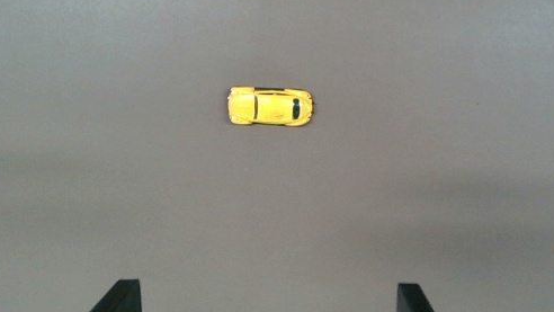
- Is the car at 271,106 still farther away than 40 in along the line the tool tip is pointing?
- No
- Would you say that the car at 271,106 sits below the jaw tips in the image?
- No
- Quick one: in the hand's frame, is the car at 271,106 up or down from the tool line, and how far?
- Up by 2.0 in
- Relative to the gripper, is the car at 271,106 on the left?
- Yes
